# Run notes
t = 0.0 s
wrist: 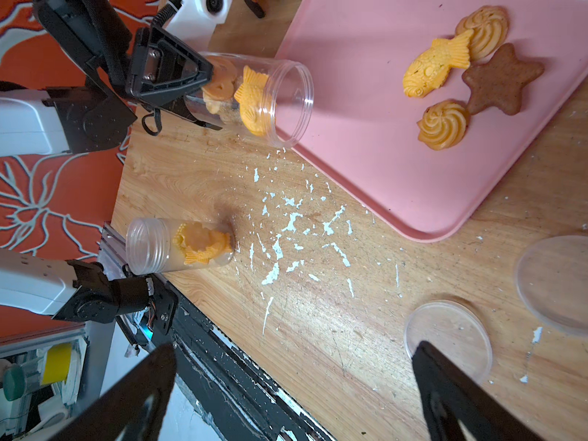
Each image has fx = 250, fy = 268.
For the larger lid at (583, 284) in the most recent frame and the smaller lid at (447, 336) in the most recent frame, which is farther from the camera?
smaller lid
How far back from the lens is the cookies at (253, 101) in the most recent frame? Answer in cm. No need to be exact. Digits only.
23
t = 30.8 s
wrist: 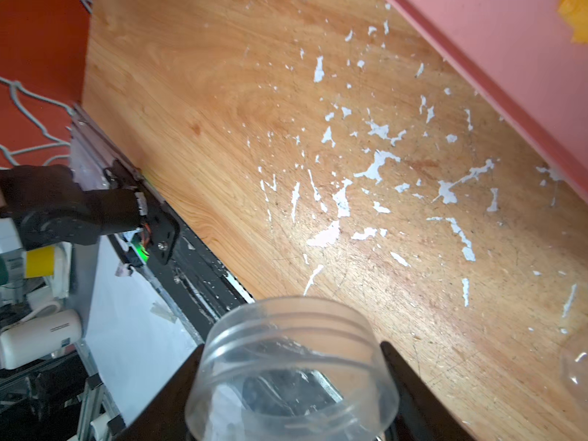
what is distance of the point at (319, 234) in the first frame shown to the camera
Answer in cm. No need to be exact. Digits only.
30
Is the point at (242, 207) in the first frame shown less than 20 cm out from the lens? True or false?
false
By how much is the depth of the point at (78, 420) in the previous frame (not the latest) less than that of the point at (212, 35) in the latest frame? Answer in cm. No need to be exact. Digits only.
22
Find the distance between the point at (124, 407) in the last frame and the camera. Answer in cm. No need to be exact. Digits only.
54
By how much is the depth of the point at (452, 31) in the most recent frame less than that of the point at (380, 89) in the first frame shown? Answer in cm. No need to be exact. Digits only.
11
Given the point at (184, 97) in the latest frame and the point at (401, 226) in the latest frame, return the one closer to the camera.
point at (401, 226) in the latest frame
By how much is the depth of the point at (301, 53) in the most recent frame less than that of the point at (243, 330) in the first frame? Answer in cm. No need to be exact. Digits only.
14
